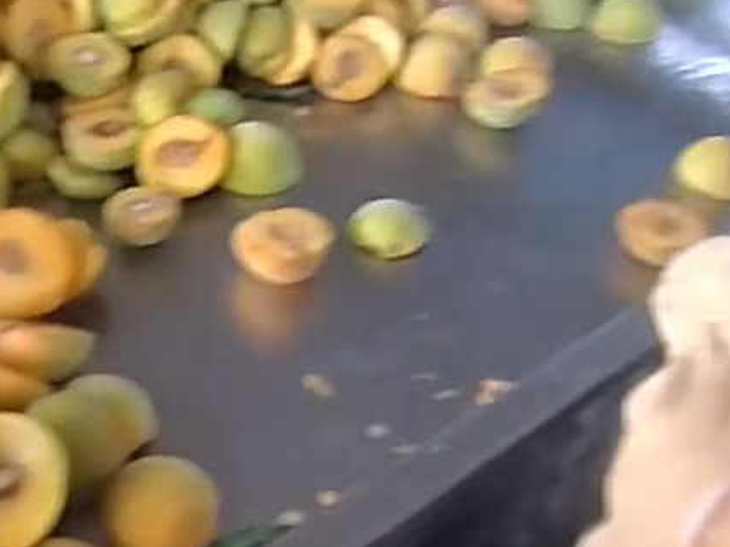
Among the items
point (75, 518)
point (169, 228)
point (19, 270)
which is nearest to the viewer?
point (75, 518)

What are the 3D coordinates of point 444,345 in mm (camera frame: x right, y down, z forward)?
(49, 45, 616)

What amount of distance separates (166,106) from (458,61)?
25.4cm

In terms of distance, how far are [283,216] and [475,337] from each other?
0.149 m

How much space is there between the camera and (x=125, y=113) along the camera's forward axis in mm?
714

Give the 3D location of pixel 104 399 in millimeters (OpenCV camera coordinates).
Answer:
(-142, 68, 520)

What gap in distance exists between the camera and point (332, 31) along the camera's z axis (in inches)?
32.60

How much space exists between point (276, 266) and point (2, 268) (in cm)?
17.0

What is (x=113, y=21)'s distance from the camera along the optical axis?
74.4 centimetres

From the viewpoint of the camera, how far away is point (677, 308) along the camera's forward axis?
18.09 inches

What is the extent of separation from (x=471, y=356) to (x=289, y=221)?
0.149 m

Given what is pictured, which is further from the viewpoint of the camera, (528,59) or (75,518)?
(528,59)

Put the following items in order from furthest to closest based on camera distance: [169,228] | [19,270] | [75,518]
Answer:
[169,228] > [19,270] > [75,518]

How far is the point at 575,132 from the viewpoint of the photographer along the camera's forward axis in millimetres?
868

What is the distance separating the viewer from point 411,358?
606mm

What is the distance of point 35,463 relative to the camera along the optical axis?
0.458 m

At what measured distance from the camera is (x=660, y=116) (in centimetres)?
85.9

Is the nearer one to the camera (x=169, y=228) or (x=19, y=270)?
(x=19, y=270)

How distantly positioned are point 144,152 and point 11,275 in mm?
172

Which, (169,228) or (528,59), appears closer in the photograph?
(169,228)

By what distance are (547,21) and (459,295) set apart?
40.4 cm

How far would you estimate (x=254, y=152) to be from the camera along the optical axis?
0.710m

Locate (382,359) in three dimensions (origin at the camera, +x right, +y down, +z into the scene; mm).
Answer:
(10, 53, 604)
